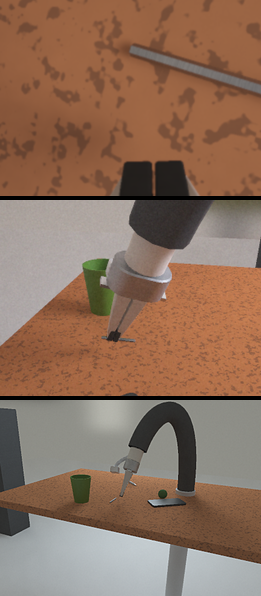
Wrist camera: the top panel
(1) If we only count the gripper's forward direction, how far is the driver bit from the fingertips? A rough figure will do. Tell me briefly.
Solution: Something like 2cm.
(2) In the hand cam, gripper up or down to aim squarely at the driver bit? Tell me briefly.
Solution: Up from the camera's view.
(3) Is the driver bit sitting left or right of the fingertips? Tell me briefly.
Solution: Confirmed: right.
